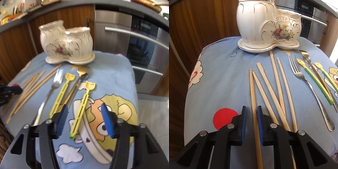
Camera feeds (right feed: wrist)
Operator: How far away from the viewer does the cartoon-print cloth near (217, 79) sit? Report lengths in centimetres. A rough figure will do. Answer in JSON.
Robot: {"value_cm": 16}
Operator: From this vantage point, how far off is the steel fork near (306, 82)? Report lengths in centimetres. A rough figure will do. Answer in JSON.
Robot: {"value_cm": 16}
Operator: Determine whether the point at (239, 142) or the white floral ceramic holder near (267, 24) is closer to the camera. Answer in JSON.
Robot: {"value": "point at (239, 142)"}
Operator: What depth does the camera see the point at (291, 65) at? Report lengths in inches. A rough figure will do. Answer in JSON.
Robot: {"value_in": 8}
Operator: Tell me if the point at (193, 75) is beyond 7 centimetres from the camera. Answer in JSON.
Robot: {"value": true}
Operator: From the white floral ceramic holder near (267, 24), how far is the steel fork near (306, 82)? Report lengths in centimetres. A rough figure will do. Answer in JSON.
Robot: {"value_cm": 14}
